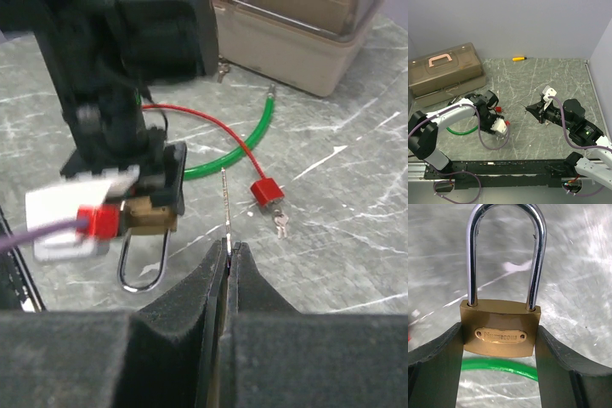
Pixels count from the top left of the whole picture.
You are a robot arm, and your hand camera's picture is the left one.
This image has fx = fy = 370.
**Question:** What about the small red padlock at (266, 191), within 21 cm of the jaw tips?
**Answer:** no

